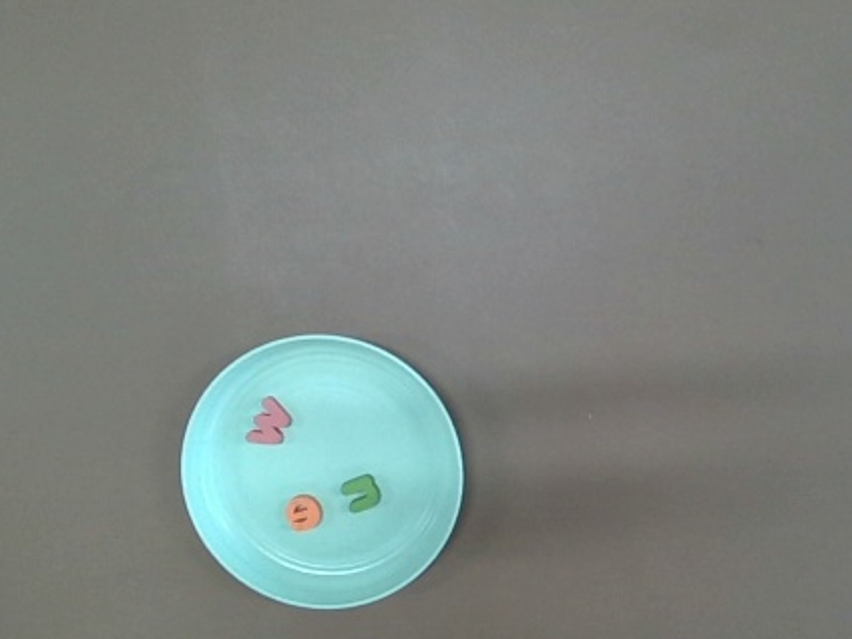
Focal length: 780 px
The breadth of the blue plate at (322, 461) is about 0.199m.
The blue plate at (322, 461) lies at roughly 0.565m from the camera.
